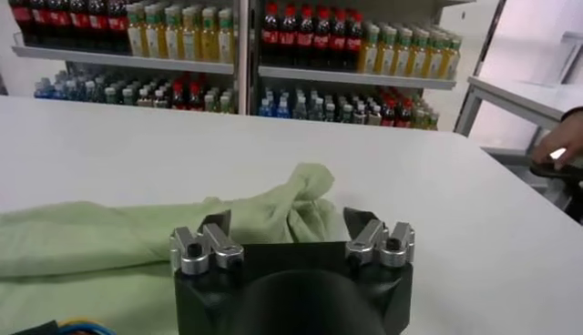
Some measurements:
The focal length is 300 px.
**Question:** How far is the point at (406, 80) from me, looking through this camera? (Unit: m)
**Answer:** 1.321

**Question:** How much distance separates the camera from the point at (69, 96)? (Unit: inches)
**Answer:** 51.8

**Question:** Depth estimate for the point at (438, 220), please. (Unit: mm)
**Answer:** 327

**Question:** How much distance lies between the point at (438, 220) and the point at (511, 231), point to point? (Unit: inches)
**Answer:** 3.0

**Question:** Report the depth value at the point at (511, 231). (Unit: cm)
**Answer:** 32.1

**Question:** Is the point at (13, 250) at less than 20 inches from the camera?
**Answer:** Yes.

